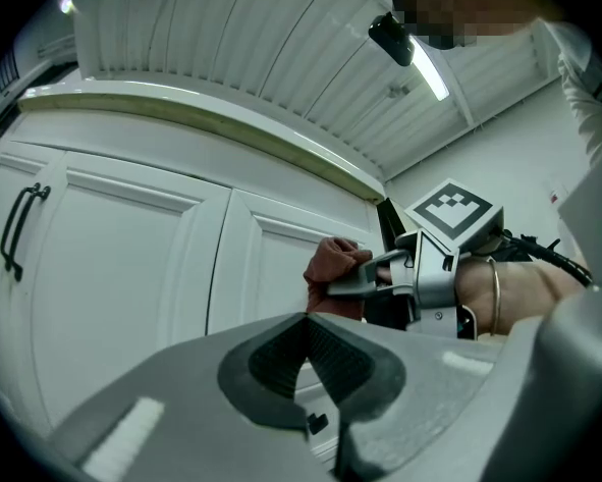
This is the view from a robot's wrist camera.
| the cloth seen at 332,268 distance to camera (metres) | 0.157 |
| spatial distance the cloth seen at 332,268 to pixel 408,268 (metres) | 0.074 |
| pixel 311,103 depth beyond pixel 195,224 (metres) | 1.533 |
| Distance (pixel 195,224, pixel 429,288) (metres) | 0.235 |
| pixel 381,146 depth (metres) | 2.217 |
| measured depth of pixel 408,268 (metres) | 0.119 |
| depth at pixel 273,218 (metres) | 0.214 |
| measured depth of pixel 429,288 (metres) | 0.090 |
